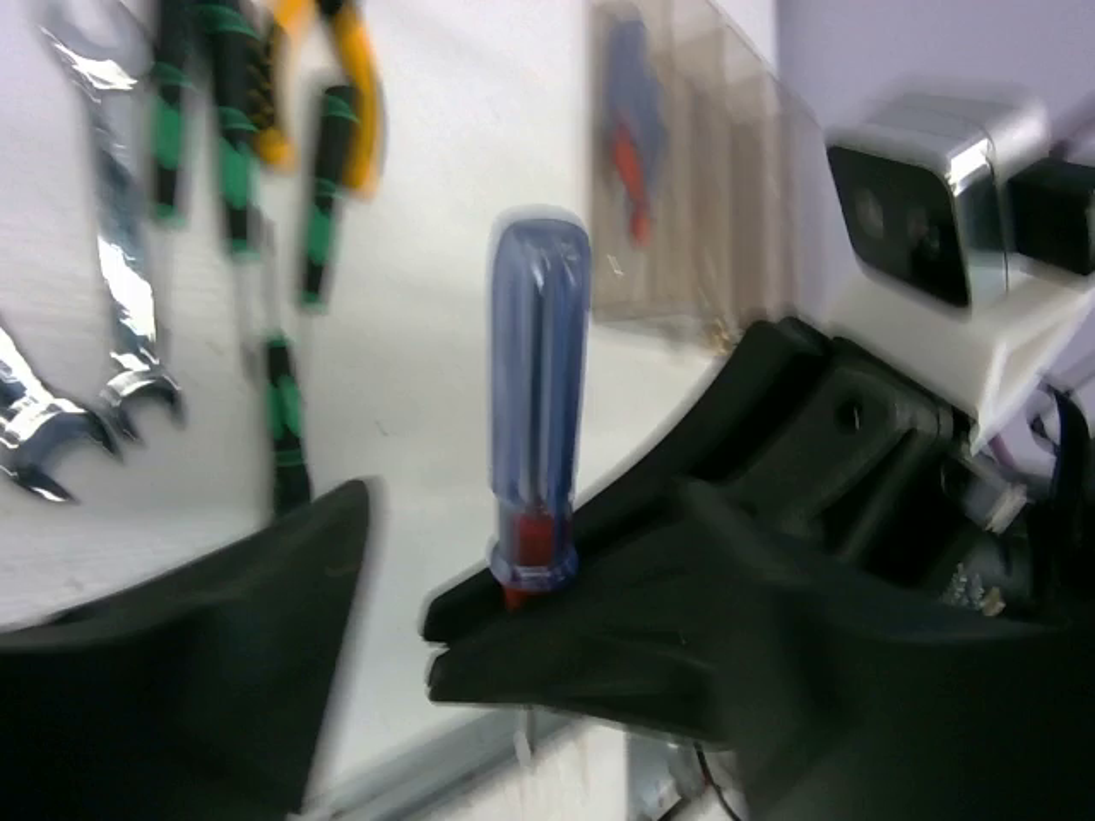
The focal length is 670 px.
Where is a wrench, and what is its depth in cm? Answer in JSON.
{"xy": [108, 72], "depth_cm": 22.2}
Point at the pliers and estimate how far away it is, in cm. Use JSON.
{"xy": [271, 98], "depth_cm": 25.8}
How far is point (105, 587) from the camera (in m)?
0.221
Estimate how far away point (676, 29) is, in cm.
49.2
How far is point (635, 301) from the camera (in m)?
0.482
